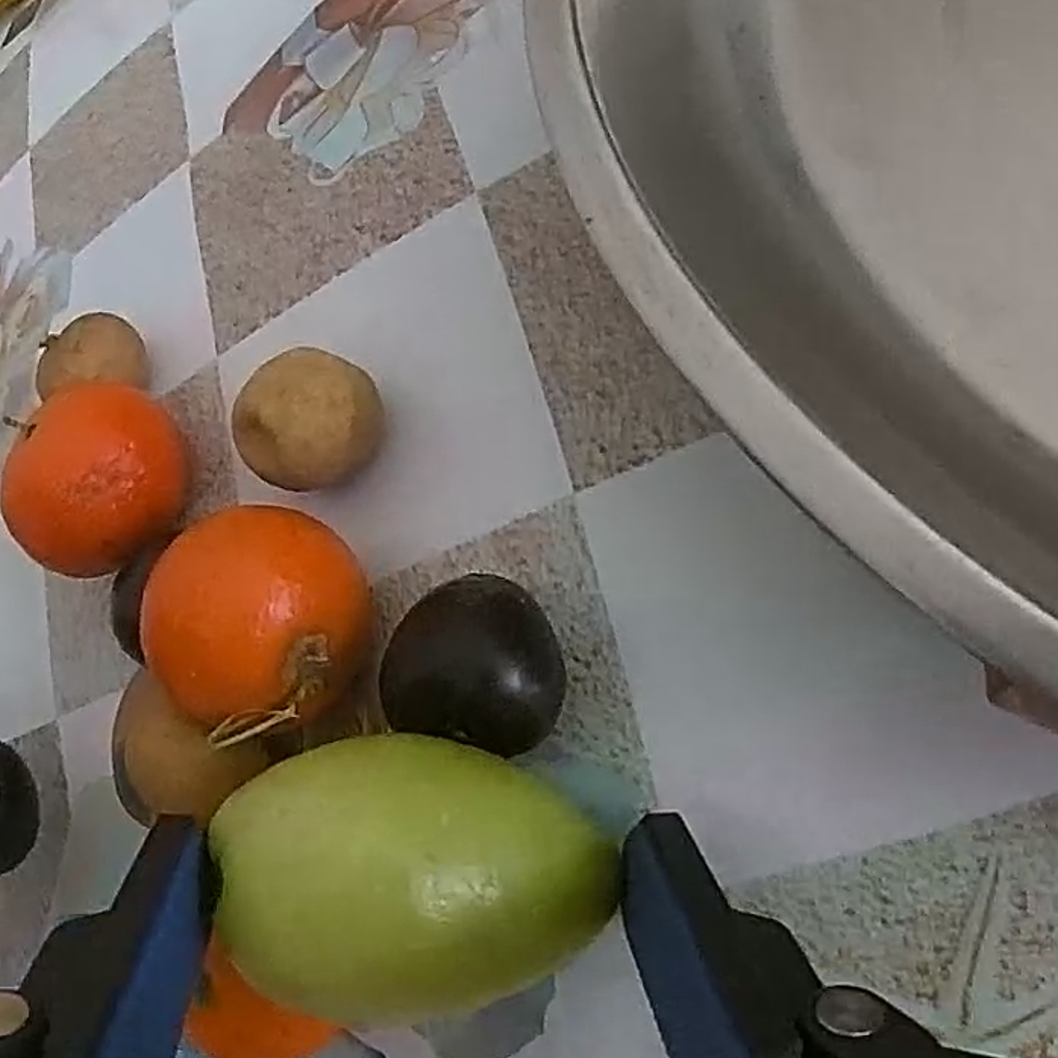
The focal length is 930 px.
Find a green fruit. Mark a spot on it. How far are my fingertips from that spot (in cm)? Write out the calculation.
Where the fingertips would meet: at (416, 855), depth ≈ 12.9 cm
Green fruit: at (400, 879), depth ≈ 10.6 cm
Ahead = object depth − fingertip depth = 10.6 − 12.9 = -2.3 cm
Right of the fingertips ≈ -0.2 cm
Down from the fingertips ≈ -0.4 cm
Total distance = √(ahead² + right² + down²) = √((-2.3)² + (-0.2)² + (-0.4)²) = 2.3 cm
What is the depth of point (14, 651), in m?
0.22
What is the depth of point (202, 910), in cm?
11.0
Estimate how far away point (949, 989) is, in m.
0.10
